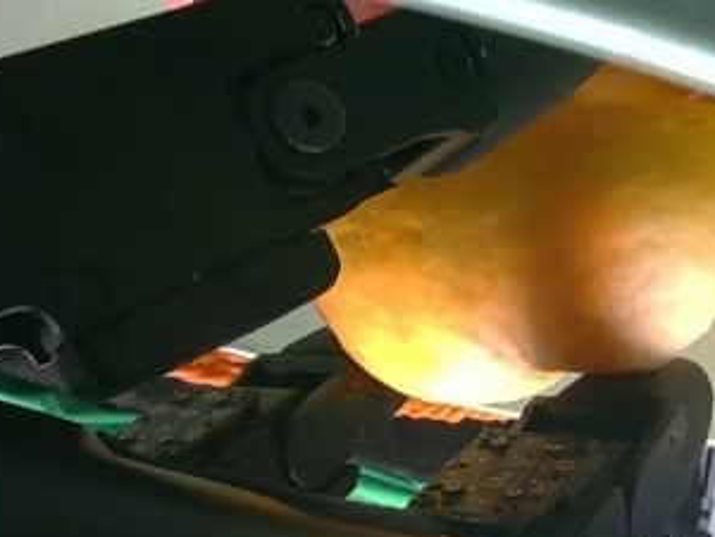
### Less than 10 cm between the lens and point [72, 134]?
yep

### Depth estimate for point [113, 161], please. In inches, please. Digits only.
3.0

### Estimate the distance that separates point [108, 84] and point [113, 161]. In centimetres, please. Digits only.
0.6

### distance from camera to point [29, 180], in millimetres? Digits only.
75

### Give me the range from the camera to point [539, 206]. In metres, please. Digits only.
0.113

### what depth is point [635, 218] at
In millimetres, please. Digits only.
109

